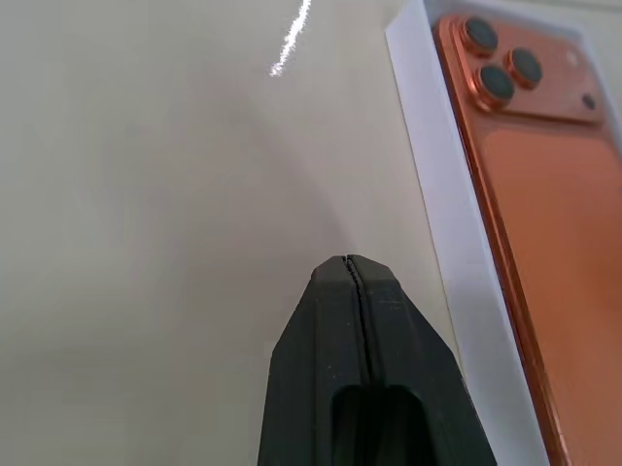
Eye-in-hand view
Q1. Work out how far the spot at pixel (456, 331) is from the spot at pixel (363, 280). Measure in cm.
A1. 5.9 cm

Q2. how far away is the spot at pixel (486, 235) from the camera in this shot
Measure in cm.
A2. 11.3 cm

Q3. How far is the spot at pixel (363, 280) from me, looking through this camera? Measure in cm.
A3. 7.7 cm

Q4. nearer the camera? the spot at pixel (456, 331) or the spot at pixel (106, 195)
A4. The spot at pixel (106, 195)

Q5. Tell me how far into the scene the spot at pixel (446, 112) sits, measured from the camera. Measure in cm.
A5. 12.4 cm

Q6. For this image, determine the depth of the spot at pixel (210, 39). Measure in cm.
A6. 12.4 cm

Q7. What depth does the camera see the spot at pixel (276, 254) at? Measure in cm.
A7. 10.8 cm

